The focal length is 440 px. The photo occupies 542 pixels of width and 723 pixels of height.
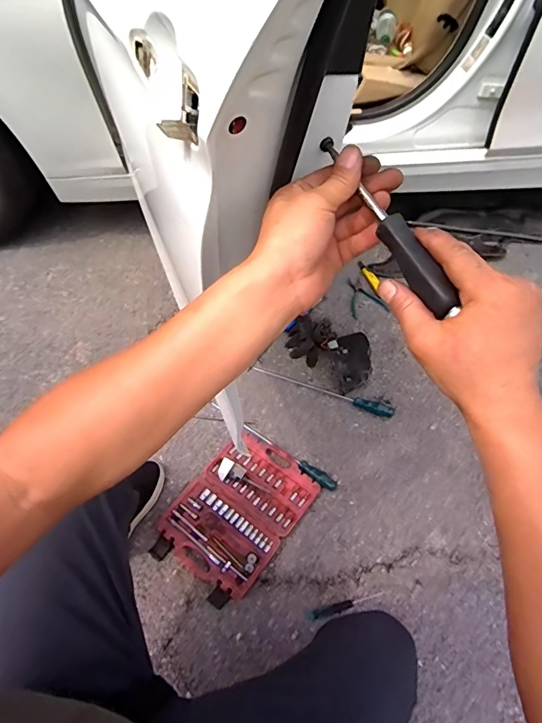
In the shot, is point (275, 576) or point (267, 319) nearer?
point (267, 319)

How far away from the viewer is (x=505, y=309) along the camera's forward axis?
0.277 meters

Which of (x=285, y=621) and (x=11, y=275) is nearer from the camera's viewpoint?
(x=285, y=621)

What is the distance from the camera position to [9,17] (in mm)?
1094

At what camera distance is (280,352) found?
134.3 cm

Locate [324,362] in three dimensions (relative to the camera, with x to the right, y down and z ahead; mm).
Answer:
(157, 4, 1302)

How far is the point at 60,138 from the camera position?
4.511 ft

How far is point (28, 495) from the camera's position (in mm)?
321

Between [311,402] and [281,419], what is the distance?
9.6cm

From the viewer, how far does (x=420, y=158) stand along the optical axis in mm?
1453

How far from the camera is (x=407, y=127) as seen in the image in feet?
4.598

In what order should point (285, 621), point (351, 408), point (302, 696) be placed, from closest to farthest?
point (302, 696), point (285, 621), point (351, 408)

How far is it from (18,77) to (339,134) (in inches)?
50.47

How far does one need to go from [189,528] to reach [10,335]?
908 mm

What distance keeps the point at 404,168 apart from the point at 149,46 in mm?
1263

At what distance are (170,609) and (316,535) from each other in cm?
34.9

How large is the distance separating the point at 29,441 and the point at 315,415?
0.926m

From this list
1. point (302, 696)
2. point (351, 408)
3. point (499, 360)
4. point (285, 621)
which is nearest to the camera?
point (499, 360)

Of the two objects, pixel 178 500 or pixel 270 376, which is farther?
pixel 270 376

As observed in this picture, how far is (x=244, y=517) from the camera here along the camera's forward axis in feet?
3.322

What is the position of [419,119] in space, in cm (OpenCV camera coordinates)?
(46.6, -75.8, 137.6)

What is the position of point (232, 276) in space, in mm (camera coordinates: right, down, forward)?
(-30, -65, 336)

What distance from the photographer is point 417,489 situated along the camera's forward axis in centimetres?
107.4
